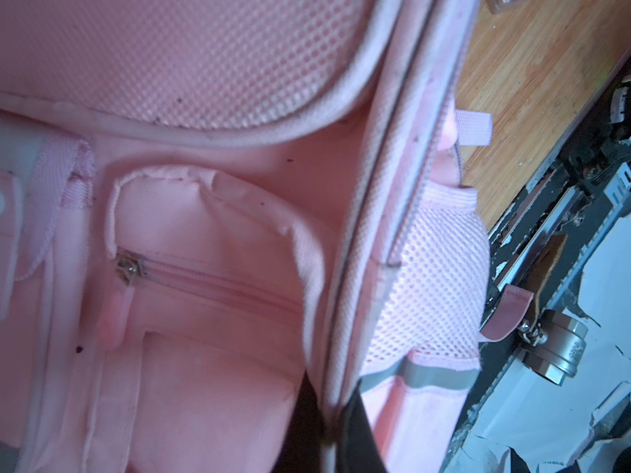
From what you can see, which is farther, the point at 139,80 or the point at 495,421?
the point at 495,421

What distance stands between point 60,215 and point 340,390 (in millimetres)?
115

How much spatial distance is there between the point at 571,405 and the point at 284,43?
49.9cm

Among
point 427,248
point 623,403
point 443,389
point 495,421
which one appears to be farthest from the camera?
point 623,403

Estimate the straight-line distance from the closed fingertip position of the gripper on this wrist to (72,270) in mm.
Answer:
106

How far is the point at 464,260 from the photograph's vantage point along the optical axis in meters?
0.10

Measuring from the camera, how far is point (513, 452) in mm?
317

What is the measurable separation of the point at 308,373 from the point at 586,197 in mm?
397

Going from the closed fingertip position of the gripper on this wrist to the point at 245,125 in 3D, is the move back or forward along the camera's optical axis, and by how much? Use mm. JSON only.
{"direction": "back", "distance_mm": 38}

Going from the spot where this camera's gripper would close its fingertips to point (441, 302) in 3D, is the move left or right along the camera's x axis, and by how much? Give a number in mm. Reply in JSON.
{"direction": "right", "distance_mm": 43}

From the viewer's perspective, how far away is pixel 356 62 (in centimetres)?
4.9

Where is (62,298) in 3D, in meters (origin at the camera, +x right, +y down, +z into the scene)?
(-0.098, 0.023, 0.109)

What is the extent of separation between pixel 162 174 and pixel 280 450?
0.273 feet

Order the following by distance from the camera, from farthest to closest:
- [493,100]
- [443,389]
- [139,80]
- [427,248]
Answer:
[493,100]
[443,389]
[427,248]
[139,80]

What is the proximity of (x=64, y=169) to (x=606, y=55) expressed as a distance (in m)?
0.48

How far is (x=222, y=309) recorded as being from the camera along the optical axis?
4.24 inches

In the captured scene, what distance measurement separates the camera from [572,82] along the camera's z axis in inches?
10.69

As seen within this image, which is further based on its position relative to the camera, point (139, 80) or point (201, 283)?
point (201, 283)

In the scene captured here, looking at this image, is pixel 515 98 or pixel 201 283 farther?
pixel 515 98

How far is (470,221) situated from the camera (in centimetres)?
9.8

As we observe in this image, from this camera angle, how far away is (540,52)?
0.849 feet

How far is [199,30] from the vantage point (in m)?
0.06

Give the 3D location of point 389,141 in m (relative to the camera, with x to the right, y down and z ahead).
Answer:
(0.015, -0.018, 0.051)

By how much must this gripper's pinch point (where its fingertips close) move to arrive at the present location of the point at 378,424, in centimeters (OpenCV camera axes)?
(2.4, 2.8, 2.1)

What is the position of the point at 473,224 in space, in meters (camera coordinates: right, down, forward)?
(0.060, -0.004, 0.098)

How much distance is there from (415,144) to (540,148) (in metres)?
0.32

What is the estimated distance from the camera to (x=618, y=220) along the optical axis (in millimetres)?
309
